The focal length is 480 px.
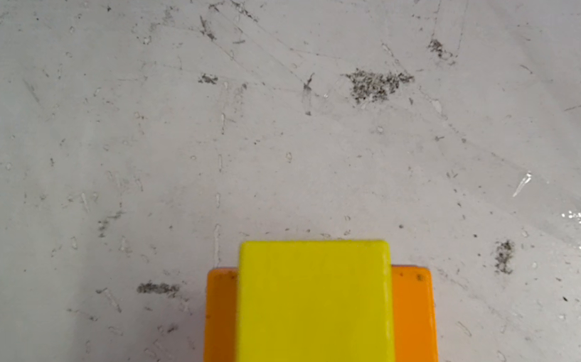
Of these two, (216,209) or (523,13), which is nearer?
(216,209)

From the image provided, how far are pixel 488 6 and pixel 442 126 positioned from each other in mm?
62

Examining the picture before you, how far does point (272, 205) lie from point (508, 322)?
99 mm

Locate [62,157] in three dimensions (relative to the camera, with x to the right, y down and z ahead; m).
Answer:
(-0.091, -0.008, 0.201)

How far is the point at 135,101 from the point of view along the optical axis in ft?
0.683

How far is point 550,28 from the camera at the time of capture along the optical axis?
0.691ft

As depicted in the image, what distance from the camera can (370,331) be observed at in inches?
3.48

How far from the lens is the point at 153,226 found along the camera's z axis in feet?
0.625

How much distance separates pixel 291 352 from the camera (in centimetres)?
8.8

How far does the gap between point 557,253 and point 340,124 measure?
0.322 feet

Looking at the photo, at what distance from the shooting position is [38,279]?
0.186m

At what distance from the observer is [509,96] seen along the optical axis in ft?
0.659

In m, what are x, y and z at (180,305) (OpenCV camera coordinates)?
(-0.040, 0.043, 0.180)

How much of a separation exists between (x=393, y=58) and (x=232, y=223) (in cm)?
9.6

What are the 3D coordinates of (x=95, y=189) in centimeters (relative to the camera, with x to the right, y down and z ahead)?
(-7.6, 0.4, 19.6)

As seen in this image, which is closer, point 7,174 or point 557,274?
point 557,274

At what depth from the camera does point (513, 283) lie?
0.176 metres

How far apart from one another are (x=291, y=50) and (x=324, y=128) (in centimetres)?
3.8

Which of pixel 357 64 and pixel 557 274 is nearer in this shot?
pixel 557 274

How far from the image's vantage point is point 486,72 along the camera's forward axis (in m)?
0.205

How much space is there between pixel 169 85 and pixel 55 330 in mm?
100
